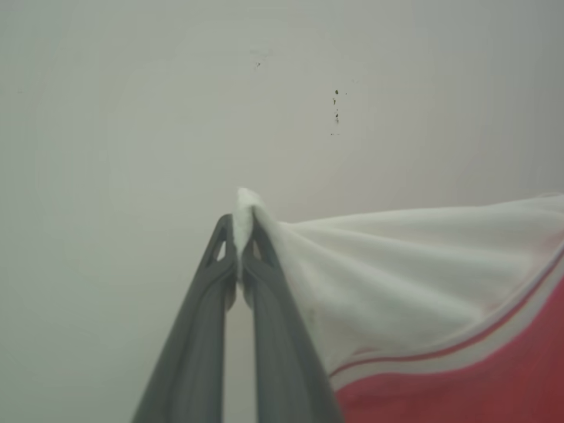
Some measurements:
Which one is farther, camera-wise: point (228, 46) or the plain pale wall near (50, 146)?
point (228, 46)
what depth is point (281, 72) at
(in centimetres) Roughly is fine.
43
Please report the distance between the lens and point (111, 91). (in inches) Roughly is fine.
14
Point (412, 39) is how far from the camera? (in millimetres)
465
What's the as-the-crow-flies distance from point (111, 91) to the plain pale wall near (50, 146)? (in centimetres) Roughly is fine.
11
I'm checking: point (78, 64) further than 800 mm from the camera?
no
